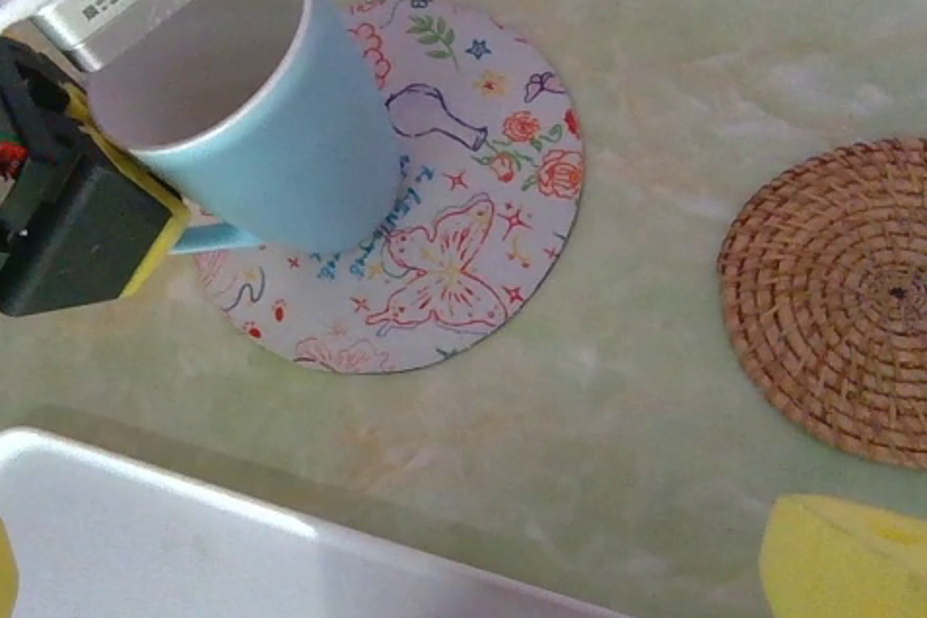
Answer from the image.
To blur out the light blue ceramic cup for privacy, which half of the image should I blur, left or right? Left
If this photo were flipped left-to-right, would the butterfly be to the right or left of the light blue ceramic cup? Left
